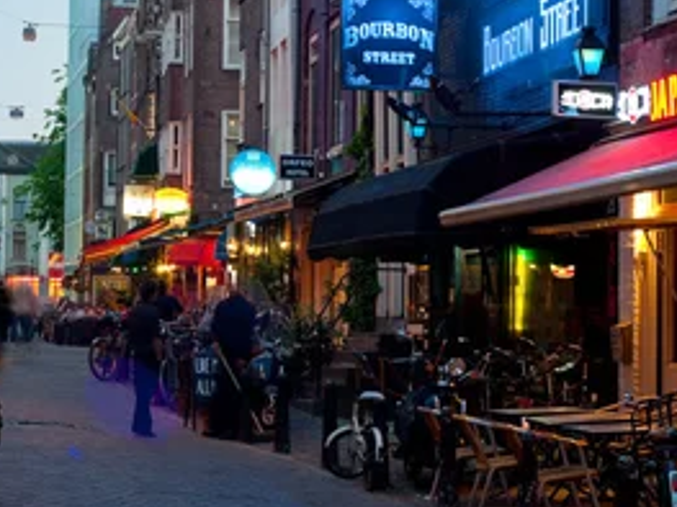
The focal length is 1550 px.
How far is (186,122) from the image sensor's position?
48088 millimetres

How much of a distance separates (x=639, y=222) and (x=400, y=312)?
10872 mm

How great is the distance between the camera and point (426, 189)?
16004mm

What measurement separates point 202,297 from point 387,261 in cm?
1965

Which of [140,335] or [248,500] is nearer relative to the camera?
[248,500]

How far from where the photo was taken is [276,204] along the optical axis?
2589 centimetres

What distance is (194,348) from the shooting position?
20.0 metres

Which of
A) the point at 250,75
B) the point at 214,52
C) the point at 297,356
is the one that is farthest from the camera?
the point at 214,52

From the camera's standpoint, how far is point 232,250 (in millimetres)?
34490

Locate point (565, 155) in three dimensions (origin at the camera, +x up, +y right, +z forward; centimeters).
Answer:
(98, 227, 1576)

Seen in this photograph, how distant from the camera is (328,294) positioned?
25.1 meters

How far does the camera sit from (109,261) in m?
47.9

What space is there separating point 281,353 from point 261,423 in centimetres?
192

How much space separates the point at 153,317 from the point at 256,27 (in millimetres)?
19808

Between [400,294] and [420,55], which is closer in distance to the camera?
[420,55]

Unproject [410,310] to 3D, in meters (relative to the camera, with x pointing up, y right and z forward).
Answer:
(-0.82, 1.04, 22.66)

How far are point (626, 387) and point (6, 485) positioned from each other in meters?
5.77

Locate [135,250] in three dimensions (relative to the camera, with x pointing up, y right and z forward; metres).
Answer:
(0.07, -5.78, 43.95)

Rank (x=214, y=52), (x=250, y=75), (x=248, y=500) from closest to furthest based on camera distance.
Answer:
(x=248, y=500), (x=250, y=75), (x=214, y=52)

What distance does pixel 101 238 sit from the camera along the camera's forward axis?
248 ft

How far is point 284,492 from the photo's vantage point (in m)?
13.3

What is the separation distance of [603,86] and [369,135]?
10.3 meters
